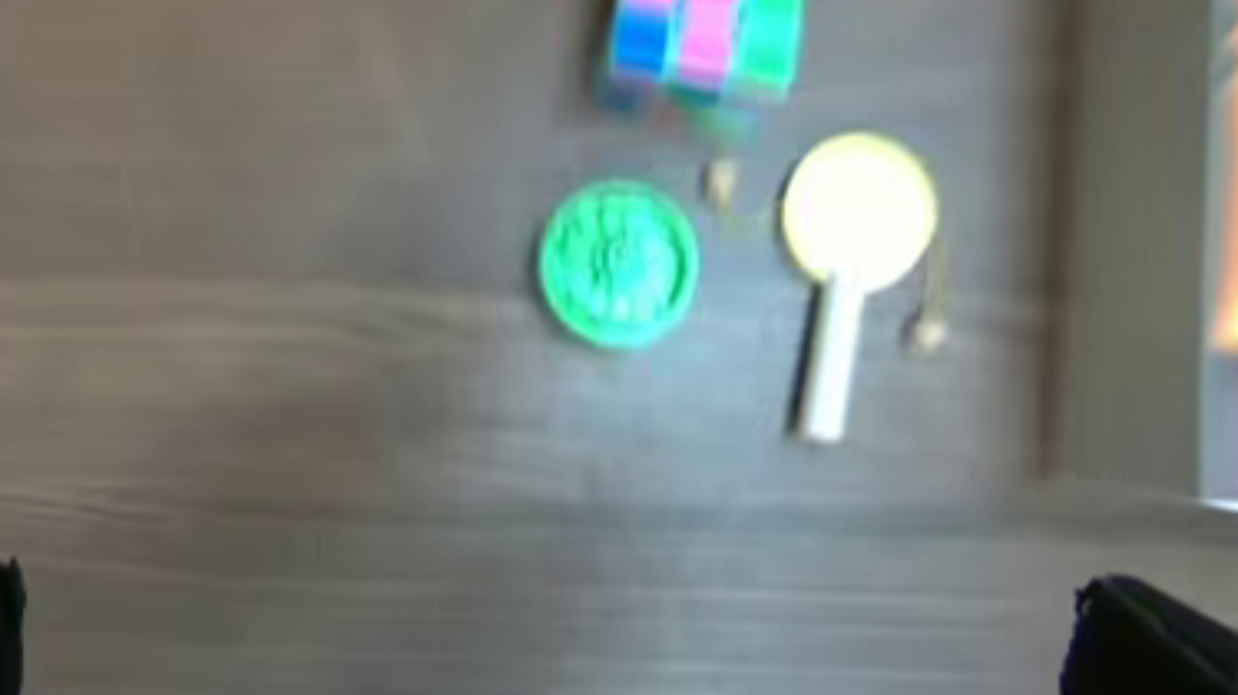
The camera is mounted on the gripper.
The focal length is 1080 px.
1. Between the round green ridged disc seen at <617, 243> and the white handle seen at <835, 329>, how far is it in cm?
8.0cm
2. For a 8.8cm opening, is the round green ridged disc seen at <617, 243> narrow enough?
yes
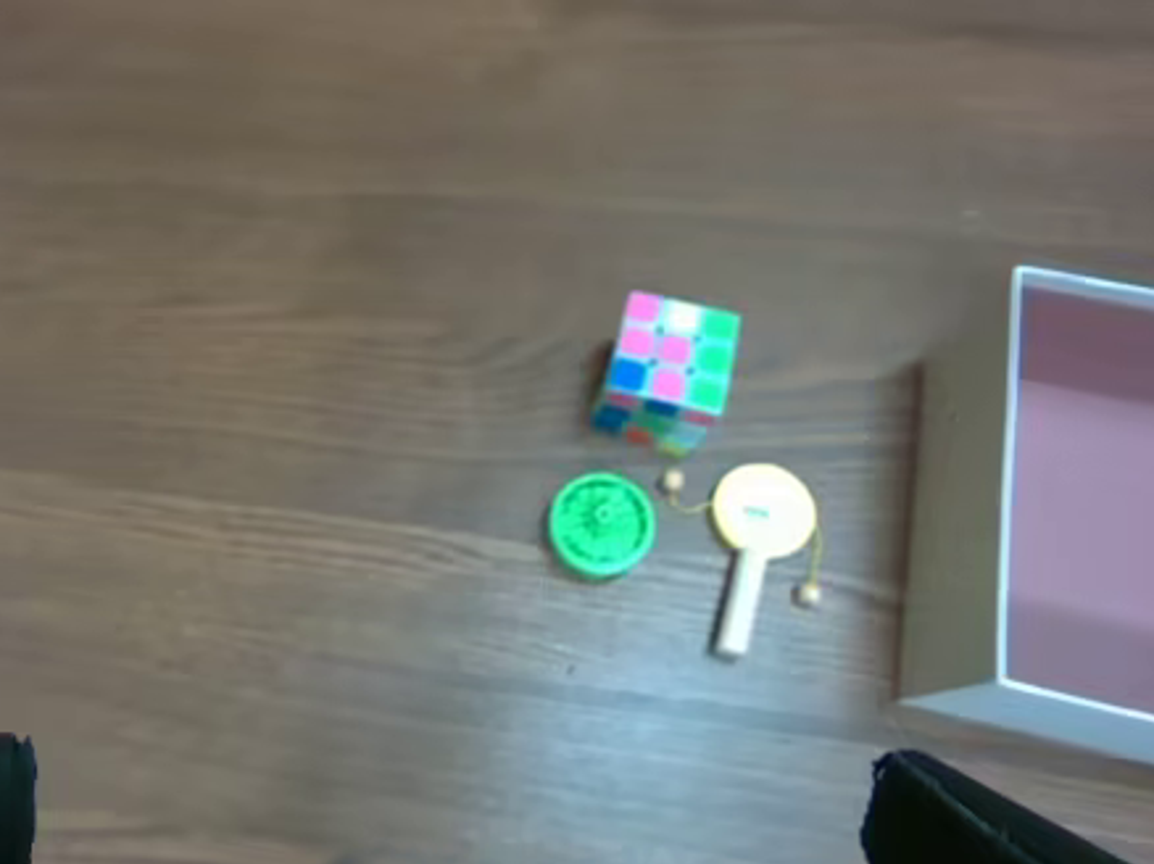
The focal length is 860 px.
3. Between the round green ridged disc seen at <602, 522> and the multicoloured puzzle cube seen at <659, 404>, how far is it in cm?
6.4cm
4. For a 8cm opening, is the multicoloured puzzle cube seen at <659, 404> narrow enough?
yes
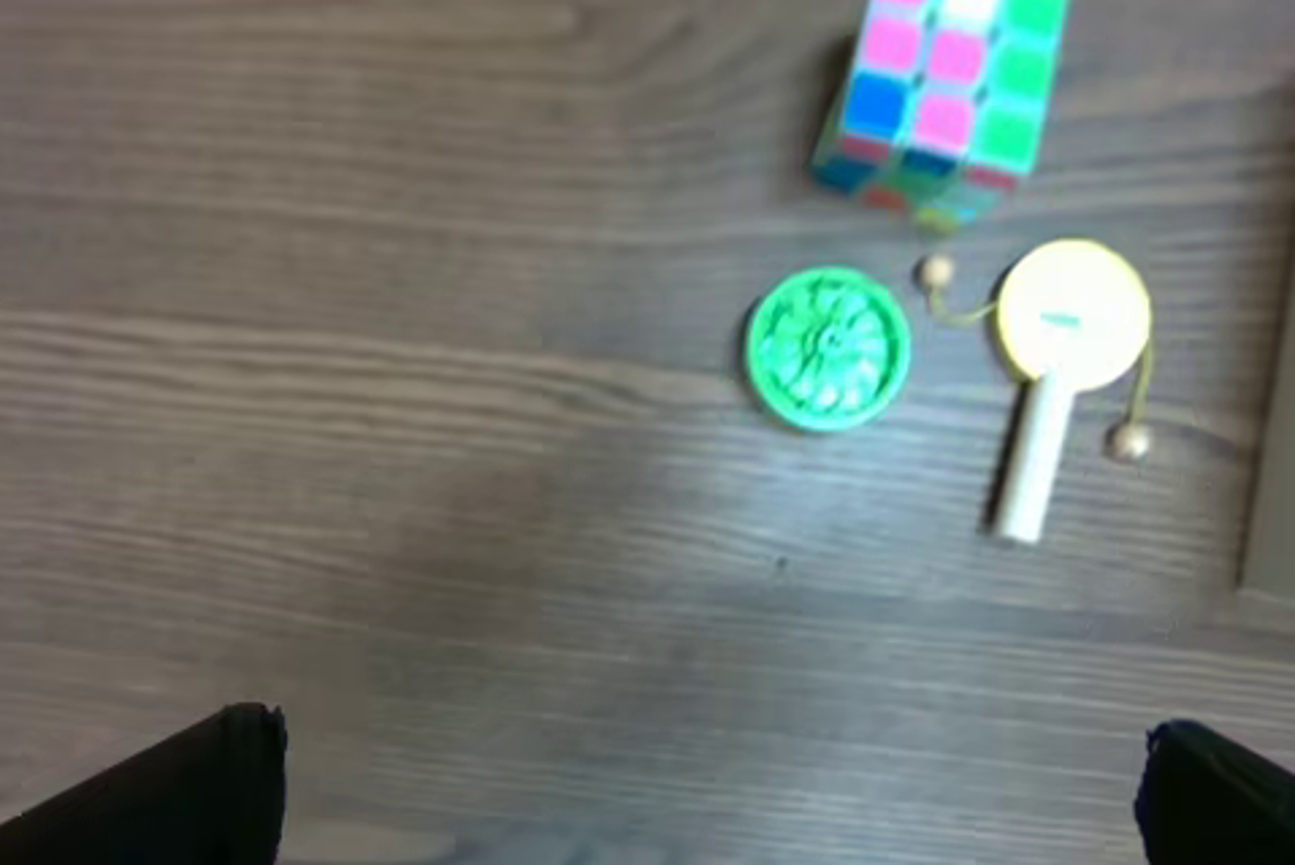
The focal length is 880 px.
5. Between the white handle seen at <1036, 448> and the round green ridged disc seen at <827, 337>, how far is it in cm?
7.9cm
